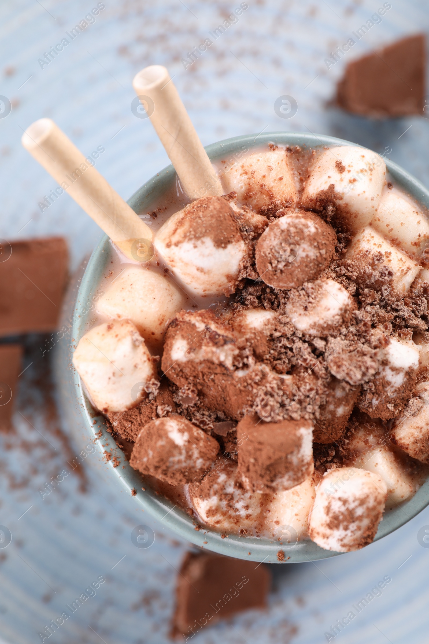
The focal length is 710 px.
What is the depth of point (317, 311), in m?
0.13
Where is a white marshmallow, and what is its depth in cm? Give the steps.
Pixel: (200, 254)
Opposite edges: (161, 226), (236, 282)
Size in pixels = sqrt((236 - 161)**2 + (282 - 226)**2) = 94 px
Real size ~ 1.7 cm
Distance = focal length * real size / size in pixels = 710 * 1.7 / 94 = 12.8 cm
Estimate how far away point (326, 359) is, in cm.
12.7
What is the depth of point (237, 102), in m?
0.19
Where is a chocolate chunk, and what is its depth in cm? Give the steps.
Pixel: (215, 590)
Opposite edges: (176, 607), (267, 569)
Size in pixels = sqrt((267 - 176)**2 + (607 - 569)**2) = 99 px
Real size ~ 2.5 cm
Distance = focal length * real size / size in pixels = 710 * 2.5 / 99 = 17.9 cm
